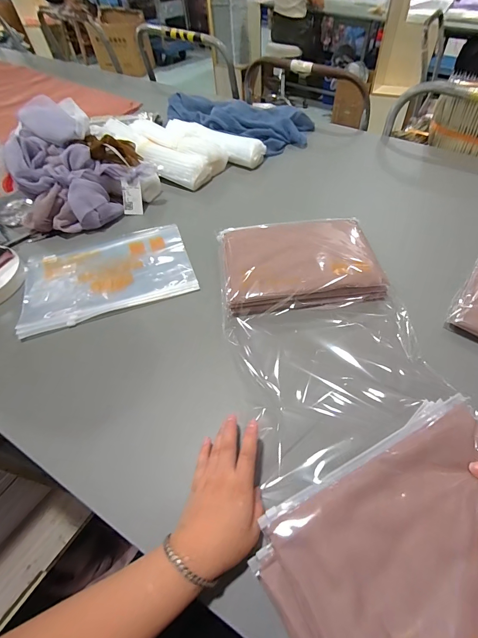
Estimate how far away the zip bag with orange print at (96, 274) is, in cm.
59.2
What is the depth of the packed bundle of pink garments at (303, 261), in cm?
58.0
